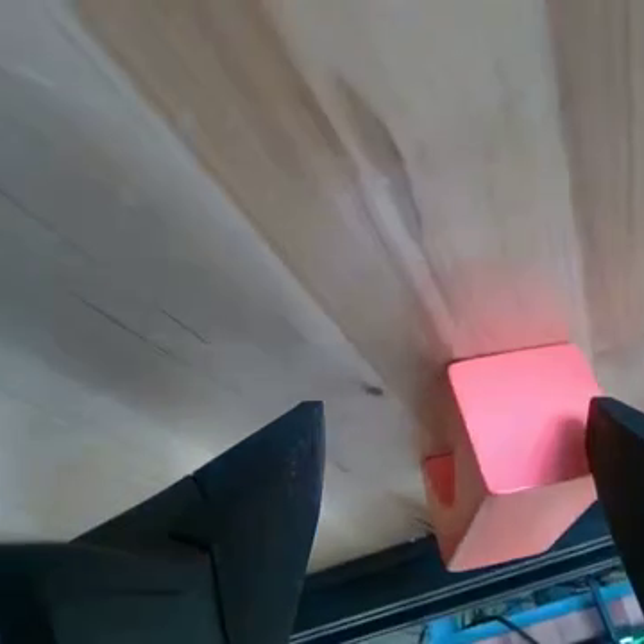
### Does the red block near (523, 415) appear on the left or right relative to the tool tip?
Right

